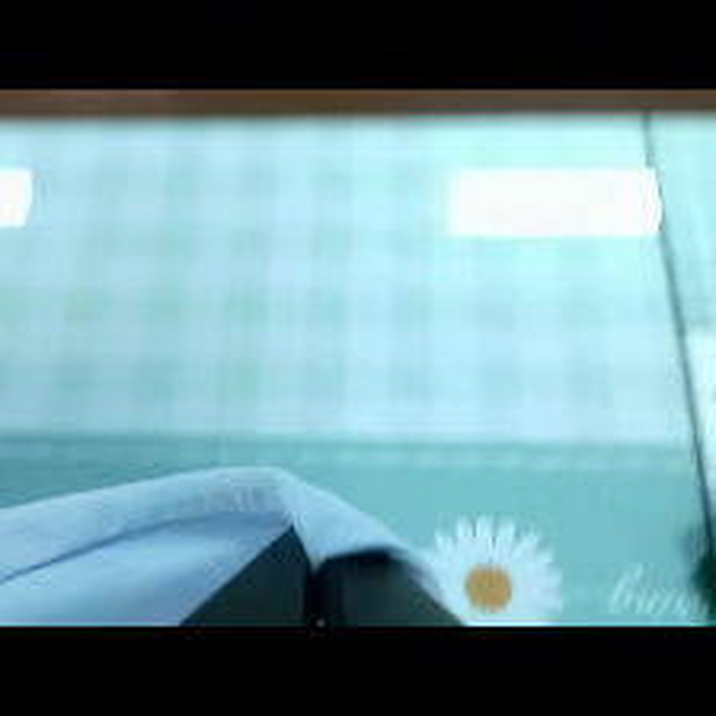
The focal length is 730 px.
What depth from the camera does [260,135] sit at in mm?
794

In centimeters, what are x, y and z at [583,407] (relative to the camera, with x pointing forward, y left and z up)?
(66.2, -24.6, -0.9)

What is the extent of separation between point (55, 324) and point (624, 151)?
604 millimetres

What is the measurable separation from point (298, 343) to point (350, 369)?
0.056 meters

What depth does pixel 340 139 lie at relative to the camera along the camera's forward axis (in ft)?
2.579

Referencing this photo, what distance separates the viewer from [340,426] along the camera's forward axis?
26.35 inches

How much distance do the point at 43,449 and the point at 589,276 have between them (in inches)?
21.42

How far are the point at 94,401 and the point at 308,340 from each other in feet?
0.692

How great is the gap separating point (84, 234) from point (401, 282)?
33.0cm

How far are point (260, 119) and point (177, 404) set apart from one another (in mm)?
338

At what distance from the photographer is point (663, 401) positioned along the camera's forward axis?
660 millimetres

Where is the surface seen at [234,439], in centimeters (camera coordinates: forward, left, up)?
(67.2, 7.0, -3.8)

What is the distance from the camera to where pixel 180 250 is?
2.454ft

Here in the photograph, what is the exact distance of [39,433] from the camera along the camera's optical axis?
684 millimetres

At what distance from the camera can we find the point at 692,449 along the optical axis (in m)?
0.642

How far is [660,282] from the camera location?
0.703 metres

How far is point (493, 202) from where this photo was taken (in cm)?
74.5

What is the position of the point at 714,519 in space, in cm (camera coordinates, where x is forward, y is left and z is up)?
(61.6, -33.8, -10.2)
